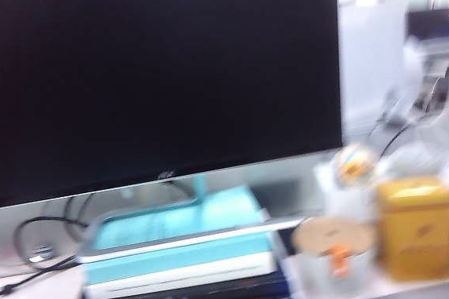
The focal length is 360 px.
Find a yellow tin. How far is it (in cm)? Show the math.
Location: (416, 228)
Edge pixels: (413, 176), (418, 280)
Apparent size = √((418 − 413)² + (280 − 176)²) = 104 px
Real size ≈ 14.2 cm
Depth = focal length × real size / apparent size = 360 × 14.2 / 104 = 49.2 cm
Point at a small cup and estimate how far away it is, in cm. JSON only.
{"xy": [334, 249], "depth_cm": 44.8}
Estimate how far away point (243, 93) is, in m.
0.487
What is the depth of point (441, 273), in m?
0.479
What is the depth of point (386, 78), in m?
0.684
